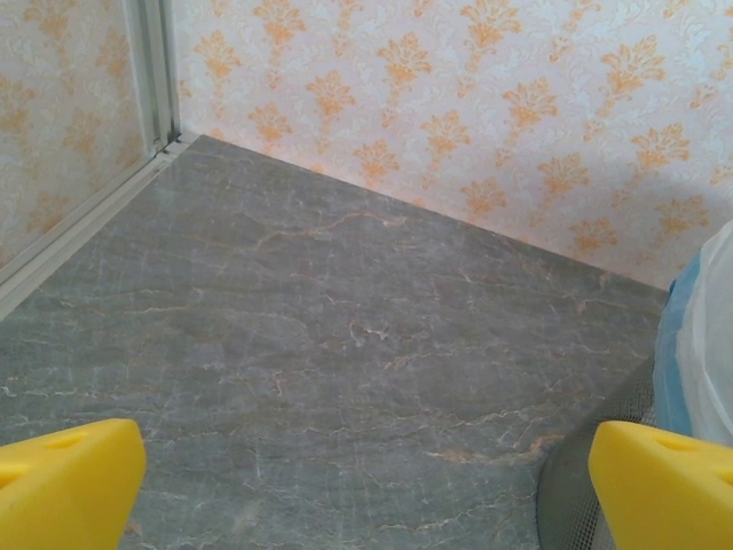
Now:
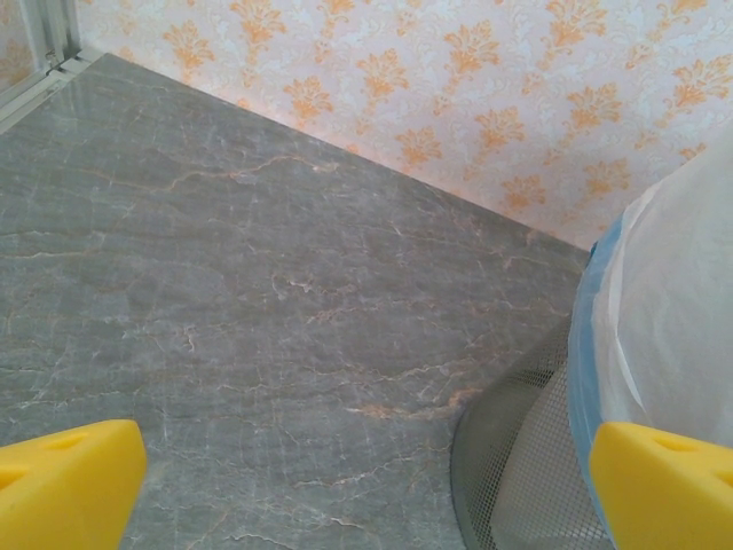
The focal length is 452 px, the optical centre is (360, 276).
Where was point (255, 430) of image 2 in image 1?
[340, 471]
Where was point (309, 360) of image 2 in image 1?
[388, 404]
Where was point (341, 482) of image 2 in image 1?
[425, 527]
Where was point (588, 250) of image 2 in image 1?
[667, 289]
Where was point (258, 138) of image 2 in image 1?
[332, 198]
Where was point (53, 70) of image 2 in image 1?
[159, 153]
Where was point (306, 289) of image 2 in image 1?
[382, 336]
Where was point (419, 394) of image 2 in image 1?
[499, 440]
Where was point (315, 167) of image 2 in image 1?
[385, 222]
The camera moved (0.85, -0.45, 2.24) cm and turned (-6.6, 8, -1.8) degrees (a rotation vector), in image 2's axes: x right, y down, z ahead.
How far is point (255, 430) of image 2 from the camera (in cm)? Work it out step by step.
Same point in image 1: (340, 471)
Lens distortion: small
With the camera's turn undone = (340, 471) rotated by (6.6, -8, 1.8) degrees = (273, 413)
Parallax in x = 273 - 255 = 18 px
Pixels from centre = 273 - 360 = -87 px
Depth = (focal length * move right - pixels from centre * move ahead) / parallax = (452 * 0.85 - (-87) * 2.24) / 18 = (384.2 - (-194.88)) / 18 = 579.08 / 18 = 32.2 cm
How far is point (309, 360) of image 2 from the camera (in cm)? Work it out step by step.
Same point in image 1: (388, 404)
Lens distortion: small
With the camera's turn undone = (388, 404) rotated by (6.6, -8, 1.8) degrees = (322, 349)
Parallax in x = 322 - 309 = 13 px
Pixels from centre = 322 - 360 = -38 px
Depth = (focal length * move right - pixels from centre * move ahead) / parallax = (452 * 0.85 - (-38) * 2.24) / 13 = (384.2 - (-85.12)) / 13 = 469.32 / 13 = 36.1 cm
